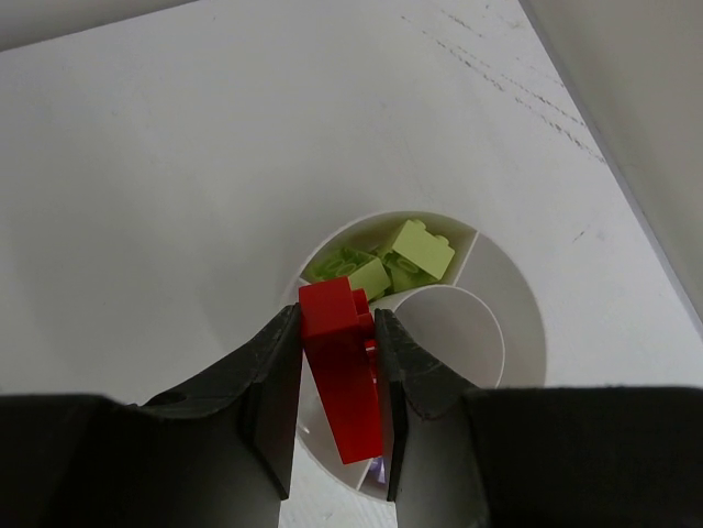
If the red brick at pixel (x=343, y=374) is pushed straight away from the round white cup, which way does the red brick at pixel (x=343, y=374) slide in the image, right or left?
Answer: left
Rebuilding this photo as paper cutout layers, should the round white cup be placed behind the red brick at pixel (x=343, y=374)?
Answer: yes
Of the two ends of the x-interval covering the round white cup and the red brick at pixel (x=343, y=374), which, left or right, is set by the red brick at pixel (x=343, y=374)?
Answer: left
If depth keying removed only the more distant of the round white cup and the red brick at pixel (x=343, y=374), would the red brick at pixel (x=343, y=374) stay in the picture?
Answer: yes
